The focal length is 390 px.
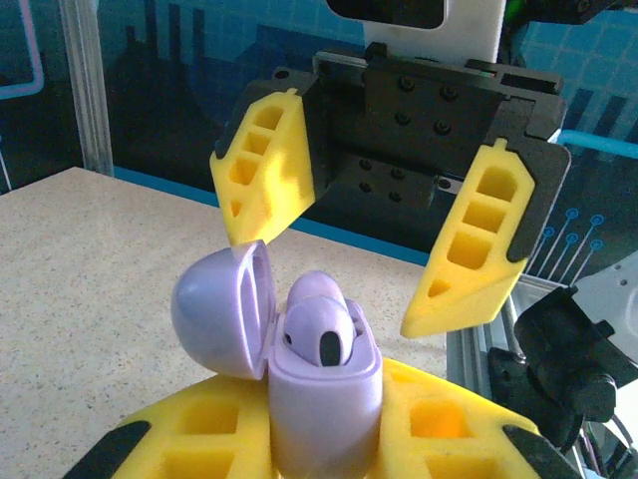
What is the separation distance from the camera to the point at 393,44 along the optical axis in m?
0.156

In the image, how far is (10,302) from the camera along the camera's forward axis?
0.427 m

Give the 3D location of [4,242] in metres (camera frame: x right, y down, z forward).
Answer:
(-0.419, 0.005, 0.511)

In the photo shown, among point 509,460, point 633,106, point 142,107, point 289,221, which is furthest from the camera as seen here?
point 142,107

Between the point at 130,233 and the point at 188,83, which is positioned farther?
the point at 188,83

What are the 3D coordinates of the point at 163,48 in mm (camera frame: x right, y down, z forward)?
(-259, -318, 643)

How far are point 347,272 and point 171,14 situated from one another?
0.496 metres

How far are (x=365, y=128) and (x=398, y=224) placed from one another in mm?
520

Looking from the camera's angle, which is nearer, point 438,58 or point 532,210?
point 532,210

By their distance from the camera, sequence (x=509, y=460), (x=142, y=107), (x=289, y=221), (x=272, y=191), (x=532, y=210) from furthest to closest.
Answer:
(x=142, y=107) → (x=289, y=221) → (x=272, y=191) → (x=532, y=210) → (x=509, y=460)

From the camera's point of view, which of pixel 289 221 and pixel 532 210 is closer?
pixel 532 210

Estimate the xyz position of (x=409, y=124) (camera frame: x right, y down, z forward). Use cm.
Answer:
(3.7, -4.7, 15.8)

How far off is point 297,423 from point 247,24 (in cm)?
65.0

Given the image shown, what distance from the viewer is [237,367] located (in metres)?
0.063

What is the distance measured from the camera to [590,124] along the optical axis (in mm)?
528

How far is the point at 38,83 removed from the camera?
0.621 m

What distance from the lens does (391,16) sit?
0.130 metres

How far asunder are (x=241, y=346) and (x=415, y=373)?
3.6cm

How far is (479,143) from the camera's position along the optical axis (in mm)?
148

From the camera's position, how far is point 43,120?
0.645 metres

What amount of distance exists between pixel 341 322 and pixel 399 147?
0.122 meters

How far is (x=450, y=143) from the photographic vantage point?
0.155m

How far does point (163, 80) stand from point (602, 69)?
2.171 ft
